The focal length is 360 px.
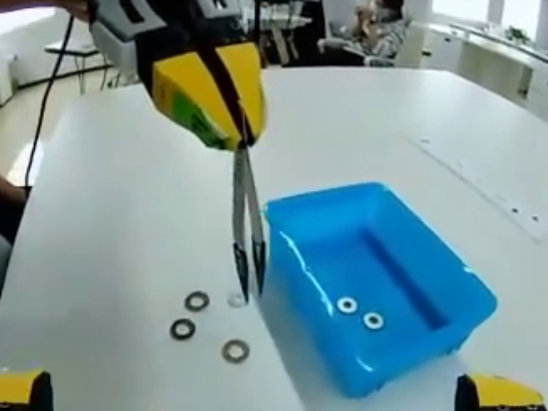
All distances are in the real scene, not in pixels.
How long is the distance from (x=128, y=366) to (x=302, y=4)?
250.5cm

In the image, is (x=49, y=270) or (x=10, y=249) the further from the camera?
(x=10, y=249)

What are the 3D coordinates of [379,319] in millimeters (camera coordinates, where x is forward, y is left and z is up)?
(254, -82, -87)

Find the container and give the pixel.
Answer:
(423, 332)

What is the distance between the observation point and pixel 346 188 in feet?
1.041

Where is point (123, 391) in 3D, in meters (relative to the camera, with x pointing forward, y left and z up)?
(0.198, 0.100, -0.124)

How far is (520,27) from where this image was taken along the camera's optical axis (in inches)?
165.85

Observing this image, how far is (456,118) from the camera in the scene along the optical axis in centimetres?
66.3

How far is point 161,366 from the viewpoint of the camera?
218 mm

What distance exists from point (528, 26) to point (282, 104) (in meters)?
6.008

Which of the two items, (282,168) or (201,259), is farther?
(282,168)

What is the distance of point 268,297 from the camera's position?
27.7 cm

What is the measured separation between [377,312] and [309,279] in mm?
76

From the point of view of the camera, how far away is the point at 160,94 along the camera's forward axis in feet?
0.472

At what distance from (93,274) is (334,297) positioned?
212mm

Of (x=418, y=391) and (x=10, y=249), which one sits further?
(x=10, y=249)

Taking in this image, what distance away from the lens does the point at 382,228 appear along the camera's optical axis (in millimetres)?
325

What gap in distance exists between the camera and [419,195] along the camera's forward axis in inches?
16.15
